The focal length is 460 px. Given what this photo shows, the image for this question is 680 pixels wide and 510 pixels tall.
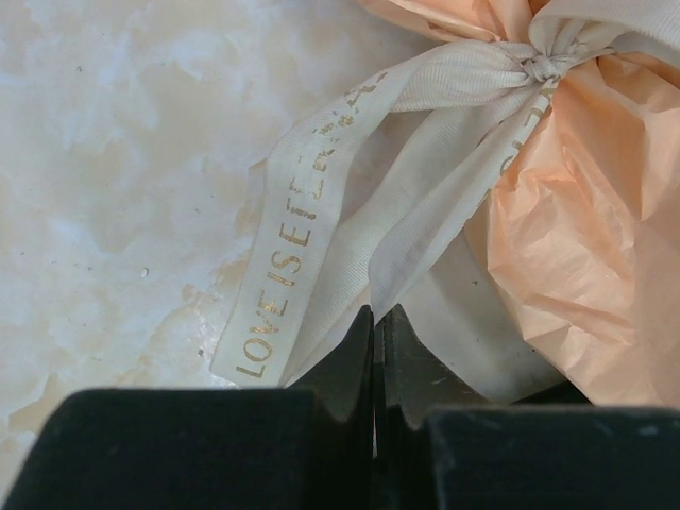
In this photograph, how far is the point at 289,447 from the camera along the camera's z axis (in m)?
0.03

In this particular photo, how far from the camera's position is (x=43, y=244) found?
0.654 ft

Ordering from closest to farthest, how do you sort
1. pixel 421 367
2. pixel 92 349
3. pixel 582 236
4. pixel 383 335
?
pixel 421 367 → pixel 383 335 → pixel 582 236 → pixel 92 349

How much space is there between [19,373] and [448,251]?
0.19m

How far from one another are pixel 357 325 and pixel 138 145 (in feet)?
0.41

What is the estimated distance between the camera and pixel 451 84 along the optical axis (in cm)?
13.8

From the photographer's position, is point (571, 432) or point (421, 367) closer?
point (571, 432)

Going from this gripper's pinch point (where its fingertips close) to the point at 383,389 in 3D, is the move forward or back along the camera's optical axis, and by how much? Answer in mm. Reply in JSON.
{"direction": "back", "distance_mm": 66}

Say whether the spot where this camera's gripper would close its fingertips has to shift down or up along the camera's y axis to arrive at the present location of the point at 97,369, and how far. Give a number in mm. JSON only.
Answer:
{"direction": "down", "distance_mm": 29}

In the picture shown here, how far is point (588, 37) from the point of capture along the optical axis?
0.422 ft

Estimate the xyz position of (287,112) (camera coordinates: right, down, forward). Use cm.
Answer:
(-2.0, -5.6, 18.3)

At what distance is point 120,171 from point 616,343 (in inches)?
7.69

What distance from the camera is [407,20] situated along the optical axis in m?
0.15

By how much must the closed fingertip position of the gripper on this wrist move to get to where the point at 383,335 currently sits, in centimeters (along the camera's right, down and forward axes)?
(-0.3, 0.1, -3.3)

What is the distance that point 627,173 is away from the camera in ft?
0.45

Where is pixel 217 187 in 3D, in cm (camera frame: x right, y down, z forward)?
(-4.9, -2.7, 18.9)

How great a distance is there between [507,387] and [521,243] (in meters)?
0.07

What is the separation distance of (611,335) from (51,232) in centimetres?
21.7

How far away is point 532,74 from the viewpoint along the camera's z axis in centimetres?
13.5

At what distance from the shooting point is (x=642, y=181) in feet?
0.44

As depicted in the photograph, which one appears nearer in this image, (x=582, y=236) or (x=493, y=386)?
(x=582, y=236)

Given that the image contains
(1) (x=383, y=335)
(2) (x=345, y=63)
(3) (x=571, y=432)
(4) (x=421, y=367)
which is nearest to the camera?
(3) (x=571, y=432)

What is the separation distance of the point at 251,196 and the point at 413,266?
0.08m

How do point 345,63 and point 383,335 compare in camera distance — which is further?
point 345,63

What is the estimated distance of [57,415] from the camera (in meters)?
0.04

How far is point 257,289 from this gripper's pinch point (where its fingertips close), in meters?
0.06

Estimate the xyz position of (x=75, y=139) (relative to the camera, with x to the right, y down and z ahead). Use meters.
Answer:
(-0.106, -0.046, 0.194)
